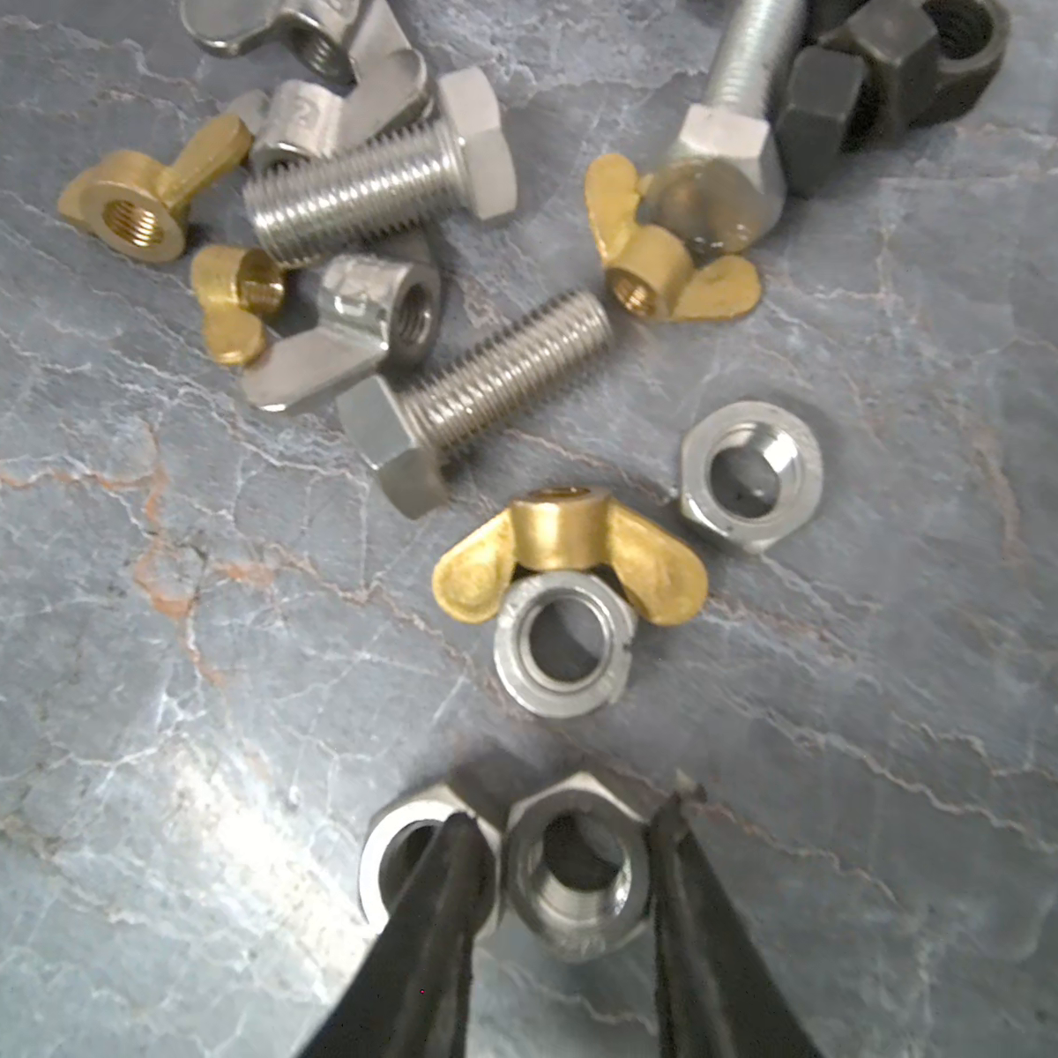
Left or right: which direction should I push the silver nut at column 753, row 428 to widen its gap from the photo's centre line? right
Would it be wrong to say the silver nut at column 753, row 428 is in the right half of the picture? no
